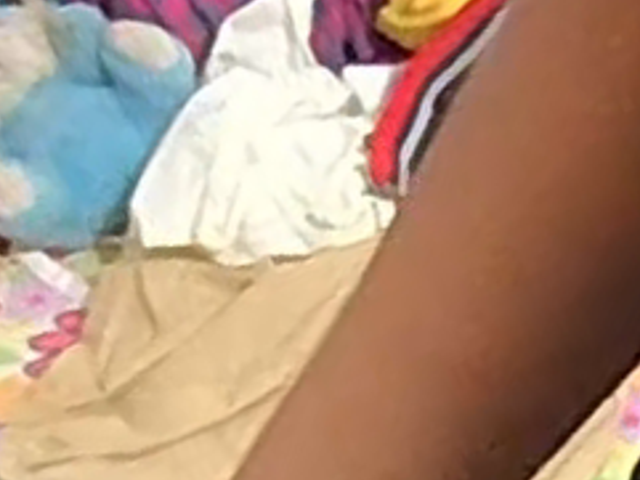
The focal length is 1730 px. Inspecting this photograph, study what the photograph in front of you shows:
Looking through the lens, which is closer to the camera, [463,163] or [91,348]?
[463,163]

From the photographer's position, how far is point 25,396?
1.236 metres

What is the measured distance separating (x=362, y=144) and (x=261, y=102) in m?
0.091

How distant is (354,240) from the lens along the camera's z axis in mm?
1231

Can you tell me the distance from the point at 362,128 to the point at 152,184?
16.3cm

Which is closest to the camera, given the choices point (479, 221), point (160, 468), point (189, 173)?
point (479, 221)

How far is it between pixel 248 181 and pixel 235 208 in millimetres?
26

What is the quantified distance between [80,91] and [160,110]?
0.225 feet

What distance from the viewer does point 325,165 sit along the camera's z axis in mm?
1269

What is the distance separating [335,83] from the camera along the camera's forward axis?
1.334 metres

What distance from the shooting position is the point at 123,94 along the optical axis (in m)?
1.327

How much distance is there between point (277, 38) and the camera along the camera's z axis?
1351 millimetres

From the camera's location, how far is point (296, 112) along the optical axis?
1307 mm

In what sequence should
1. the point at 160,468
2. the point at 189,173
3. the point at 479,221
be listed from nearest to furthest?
the point at 479,221 < the point at 160,468 < the point at 189,173

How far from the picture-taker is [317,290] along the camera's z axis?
121.8 cm

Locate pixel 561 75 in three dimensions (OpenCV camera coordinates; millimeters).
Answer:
(48, -33, 344)

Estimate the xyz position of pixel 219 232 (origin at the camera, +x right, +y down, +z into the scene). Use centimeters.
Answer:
(-7.2, -0.6, 124.3)

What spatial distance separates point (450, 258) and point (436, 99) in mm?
995

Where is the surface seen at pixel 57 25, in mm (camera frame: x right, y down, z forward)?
(-209, -171, 1377)

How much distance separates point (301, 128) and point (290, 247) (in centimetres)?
10.9

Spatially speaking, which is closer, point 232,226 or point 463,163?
point 463,163

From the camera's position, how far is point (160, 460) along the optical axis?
1156mm

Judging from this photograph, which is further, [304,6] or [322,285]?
[304,6]
